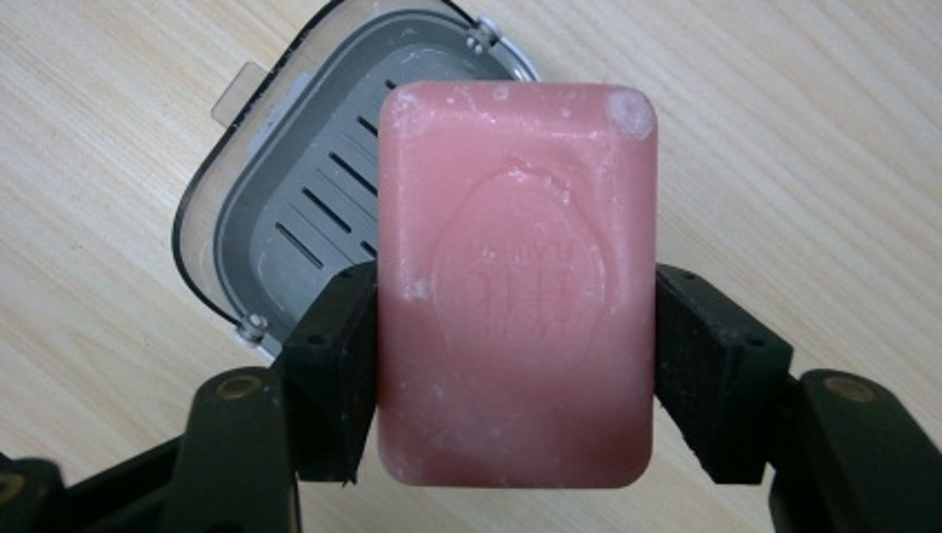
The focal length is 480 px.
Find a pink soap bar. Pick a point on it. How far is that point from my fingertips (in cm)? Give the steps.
Where the fingertips would meet: pixel (508, 294), depth ≈ 11.2 cm
Pink soap bar: pixel (518, 161), depth ≈ 8.1 cm
Forward = object depth - fingertip depth = 8.1 - 11.2 = -3.1 cm
Right of the fingertips ≈ -0.1 cm
Down from the fingertips ≈ -2.4 cm
Total distance = sqrt(forward^2 + right^2 + down^2) = sqrt((-3.1)^2 + (-0.1)^2 + (-2.4)^2) = 3.9 cm
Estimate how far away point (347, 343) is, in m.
0.071
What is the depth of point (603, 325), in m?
0.082
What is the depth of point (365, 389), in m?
0.081
